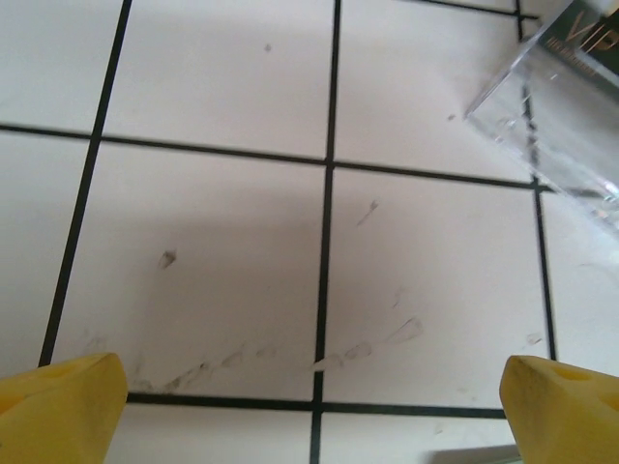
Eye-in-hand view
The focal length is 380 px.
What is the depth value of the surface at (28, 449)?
6 centimetres
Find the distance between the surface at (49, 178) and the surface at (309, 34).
13 centimetres
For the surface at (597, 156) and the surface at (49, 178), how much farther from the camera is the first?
4 centimetres
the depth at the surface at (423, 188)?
17 centimetres
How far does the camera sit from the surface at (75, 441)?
8 centimetres
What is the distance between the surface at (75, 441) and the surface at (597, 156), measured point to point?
24 centimetres
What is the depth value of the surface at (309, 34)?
19 centimetres
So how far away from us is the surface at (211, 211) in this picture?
16 centimetres
